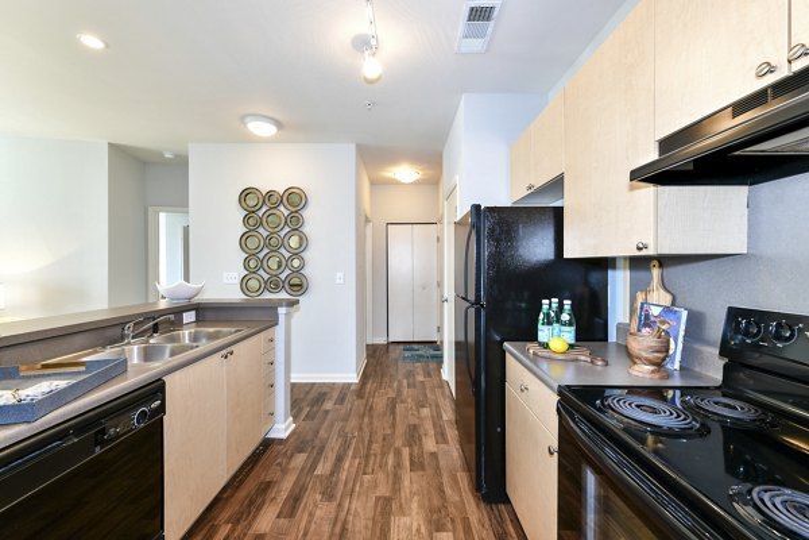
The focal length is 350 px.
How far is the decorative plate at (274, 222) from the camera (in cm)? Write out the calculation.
Edge pixels: (273, 208), (273, 232)
True size ≈ 27.1 cm
Size in the image = 232 - 208 = 24 px
Distance from the camera = focal length · true size / size in the image = 350 · 27.1 / 24 = 395.2 cm
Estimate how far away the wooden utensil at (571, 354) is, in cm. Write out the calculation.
Edge pixels: (525, 349), (605, 360)
True size ≈ 35.9 cm
Size in the image = √((605 - 525)² + (360 - 349)²) = 81 px
Distance from the camera = focal length · true size / size in the image = 350 · 35.9 / 81 = 155.1 cm
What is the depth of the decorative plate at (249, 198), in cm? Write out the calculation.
Edge pixels: (237, 199), (264, 199)
True size ≈ 29.5 cm
Size in the image = 264 - 237 = 27 px
Distance from the camera = focal length · true size / size in the image = 350 · 29.5 / 27 = 382.4 cm
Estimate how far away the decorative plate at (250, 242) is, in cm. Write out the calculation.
Edge pixels: (239, 242), (264, 242)
True size ≈ 28.5 cm
Size in the image = 264 - 239 = 25 px
Distance from the camera = focal length · true size / size in the image = 350 · 28.5 / 25 = 399.0 cm
